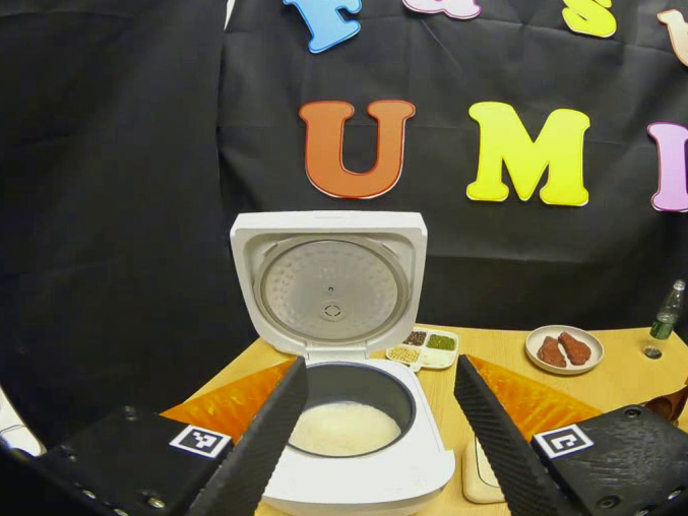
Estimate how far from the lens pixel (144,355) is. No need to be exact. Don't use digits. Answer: Seventy-four centimetres.
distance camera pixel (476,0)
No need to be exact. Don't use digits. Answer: Fifty-five centimetres.
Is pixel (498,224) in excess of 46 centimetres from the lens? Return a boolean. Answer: True
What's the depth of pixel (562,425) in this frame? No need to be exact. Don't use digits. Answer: Seven centimetres.
